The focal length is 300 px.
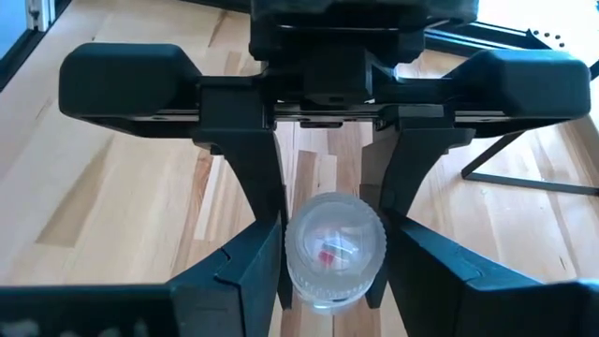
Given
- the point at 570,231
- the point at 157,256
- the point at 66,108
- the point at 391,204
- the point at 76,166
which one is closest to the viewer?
the point at 66,108

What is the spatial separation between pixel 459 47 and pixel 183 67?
0.48 m

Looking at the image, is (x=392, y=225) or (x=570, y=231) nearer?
(x=392, y=225)

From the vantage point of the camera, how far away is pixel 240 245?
75mm

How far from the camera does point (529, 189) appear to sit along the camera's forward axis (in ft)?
1.19

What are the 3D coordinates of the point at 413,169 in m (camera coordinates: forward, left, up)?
(0.120, -0.043, 0.000)

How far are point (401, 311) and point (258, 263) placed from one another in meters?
0.05

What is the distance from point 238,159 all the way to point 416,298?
0.228 feet

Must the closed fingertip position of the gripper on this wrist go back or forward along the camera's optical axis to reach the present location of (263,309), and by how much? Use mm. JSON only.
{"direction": "back", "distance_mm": 32}

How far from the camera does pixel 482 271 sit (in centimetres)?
6.2

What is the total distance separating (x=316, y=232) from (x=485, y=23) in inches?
21.64

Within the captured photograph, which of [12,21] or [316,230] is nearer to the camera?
[316,230]

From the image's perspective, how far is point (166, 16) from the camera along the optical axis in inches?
15.78

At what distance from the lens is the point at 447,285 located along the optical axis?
0.06 m

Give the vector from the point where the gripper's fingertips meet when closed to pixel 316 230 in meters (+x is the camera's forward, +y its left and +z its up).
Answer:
(-0.012, 0.007, -0.001)

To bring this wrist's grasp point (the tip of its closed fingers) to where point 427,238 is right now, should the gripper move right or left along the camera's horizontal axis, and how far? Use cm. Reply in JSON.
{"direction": "right", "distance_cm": 2.2}

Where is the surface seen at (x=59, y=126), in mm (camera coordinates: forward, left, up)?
(302, 248, 43)

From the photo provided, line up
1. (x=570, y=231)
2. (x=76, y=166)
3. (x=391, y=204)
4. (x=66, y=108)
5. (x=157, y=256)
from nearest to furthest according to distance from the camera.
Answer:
(x=66, y=108)
(x=391, y=204)
(x=157, y=256)
(x=76, y=166)
(x=570, y=231)

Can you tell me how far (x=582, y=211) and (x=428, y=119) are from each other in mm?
386

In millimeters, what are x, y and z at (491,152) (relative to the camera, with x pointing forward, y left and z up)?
(318, -197, 18)

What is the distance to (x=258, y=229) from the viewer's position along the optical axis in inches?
3.38

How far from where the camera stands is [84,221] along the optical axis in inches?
10.38

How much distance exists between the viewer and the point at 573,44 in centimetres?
49.9

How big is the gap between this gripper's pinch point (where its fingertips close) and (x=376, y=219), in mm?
17

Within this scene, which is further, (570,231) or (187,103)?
(570,231)

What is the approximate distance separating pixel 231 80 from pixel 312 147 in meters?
0.24

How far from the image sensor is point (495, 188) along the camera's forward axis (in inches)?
14.03
